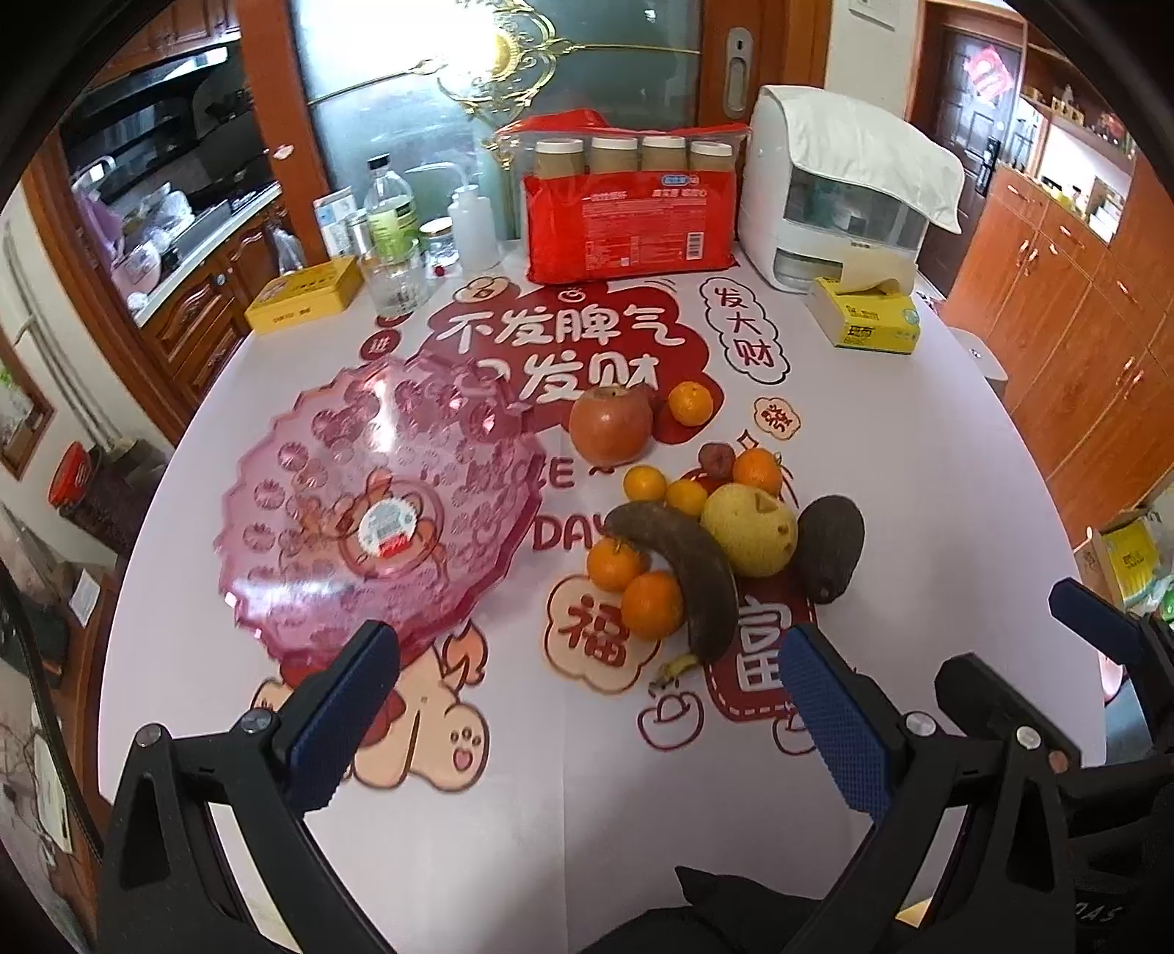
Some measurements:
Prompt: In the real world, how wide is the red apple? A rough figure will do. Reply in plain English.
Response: It measures about 3in.

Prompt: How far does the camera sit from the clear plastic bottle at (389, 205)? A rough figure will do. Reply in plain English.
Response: It's about 20in away.

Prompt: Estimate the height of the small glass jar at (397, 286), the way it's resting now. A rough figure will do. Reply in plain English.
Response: It's 4in tall.

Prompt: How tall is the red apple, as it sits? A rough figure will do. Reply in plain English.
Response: It stands 2in high.

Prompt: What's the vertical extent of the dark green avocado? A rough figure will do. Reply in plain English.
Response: I'd say 2in.

